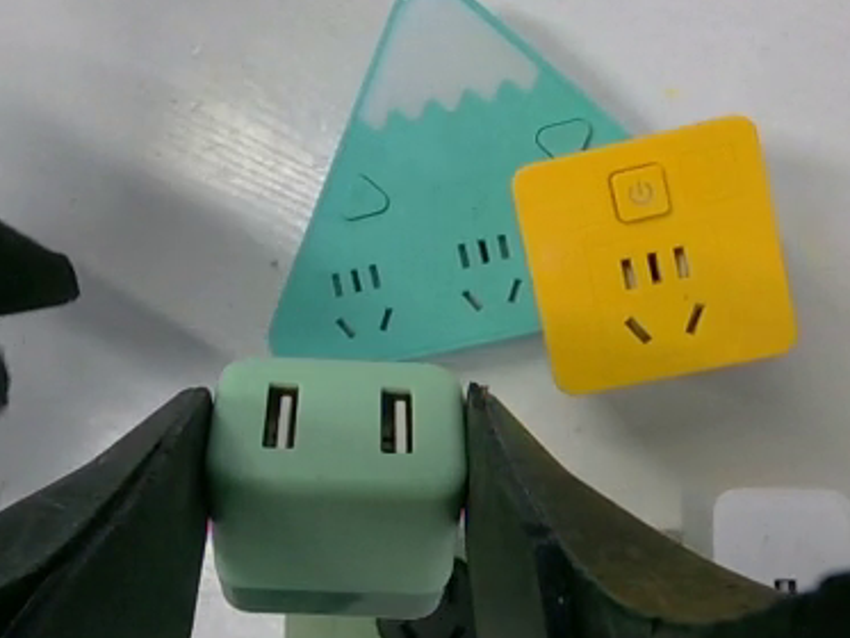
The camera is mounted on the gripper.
Suppose the robot picks up the yellow cube socket block at (652,244), then the sage-green square plastic plug. Which way does its hand move between the picks, left or right?
left
Suppose a calibration error shifted a marker from the teal plastic power strip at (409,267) to the yellow cube socket block at (652,244). In which direction is the shift, right or left?
right
If the camera moved only as far as the sage-green square plastic plug is away, would it still fall short of the teal plastic power strip?
yes
